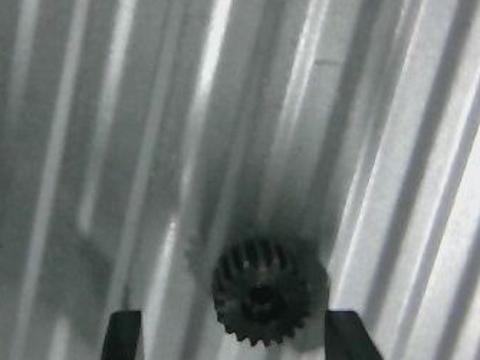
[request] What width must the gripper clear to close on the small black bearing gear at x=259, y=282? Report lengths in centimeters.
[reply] 2.0 cm
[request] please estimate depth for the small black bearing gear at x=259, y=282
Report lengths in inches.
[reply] 5.8 in
